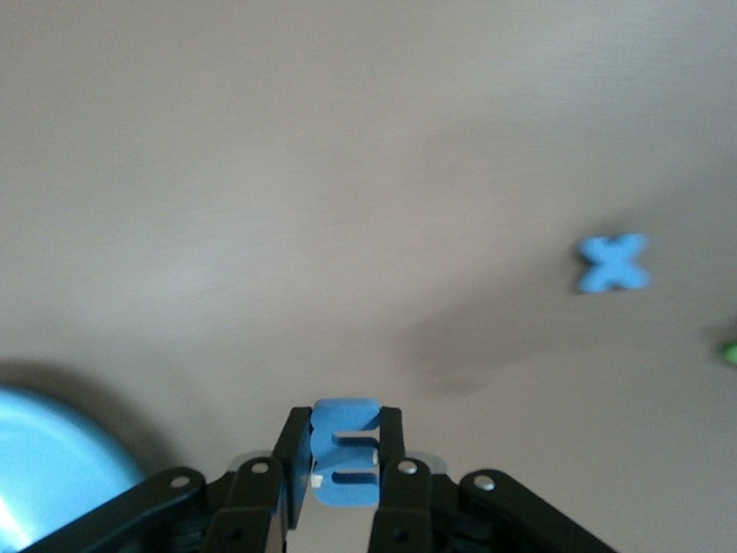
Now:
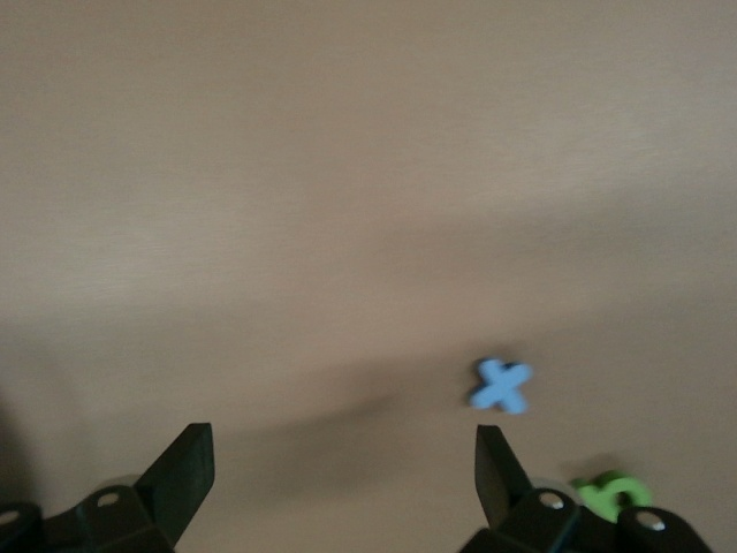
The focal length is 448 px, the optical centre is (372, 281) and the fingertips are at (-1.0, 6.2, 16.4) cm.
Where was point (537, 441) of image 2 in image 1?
[668, 312]
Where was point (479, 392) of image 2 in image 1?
[589, 275]
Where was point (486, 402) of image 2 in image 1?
[600, 284]
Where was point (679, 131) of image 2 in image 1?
out of view
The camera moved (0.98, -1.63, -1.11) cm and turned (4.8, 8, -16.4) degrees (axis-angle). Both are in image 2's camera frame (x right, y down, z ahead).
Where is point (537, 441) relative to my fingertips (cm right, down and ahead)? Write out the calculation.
Same point in image 1: (668, 312)
Lens distortion: small
With the camera's turn undone = (668, 312) rotated by (-4.8, -8, 16.4) degrees = (566, 415)
Parallax in x = 566 - 537 = 29 px
Pixels from centre = 566 - 372 = 194 px
Depth = (focal length × move right - pixels from centre × move ahead) / parallax = (448 × 0.98 - 194 × (-1.11)) / 29 = (439.04 - (-215.34)) / 29 = 654.38 / 29 = 22.6 cm
Right of the camera = (x - centre x) × depth / focal length = (537 - 372) × 22.6 / 448 = 8.3 cm
Down from the camera = (y - centre y) × depth / focal length = (441 - 281) × 22.6 / 448 = 8.1 cm
Offset = (right, down, depth) - fingertips = (8.3, 8.1, 22.6) - (-1.0, 6.2, 16.4) = (9.3, 1.9, 6.2) cm
Between the fingers? no
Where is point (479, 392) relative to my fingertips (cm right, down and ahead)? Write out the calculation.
Same point in image 1: (589, 275)
Lens distortion: small
With the camera's turn undone = (589, 275) rotated by (-4.8, -8, 16.4) degrees = (506, 362)
Parallax in y = 362 - 392 = -30 px
Pixels from centre = 362 - 281 = 81 px
Depth = (focal length × move down - pixels from centre × move ahead) / parallax = (448 × (-1.63) - 81 × (-1.11)) / (-30) = (-730.24 - (-89.91)) / (-30) = -640.33 / (-30) = 21.3 cm
Right of the camera = (x - centre x) × depth / focal length = (479 - 372) × 21.3 / 448 = 5.1 cm
Down from the camera = (y - centre y) × depth / focal length = (392 - 281) × 21.3 / 448 = 5.3 cm
Offset = (right, down, depth) - fingertips = (5.1, 5.3, 21.3) - (-1.0, 6.2, 16.4) = (6.1, -0.9, 4.9) cm
Between the fingers? no
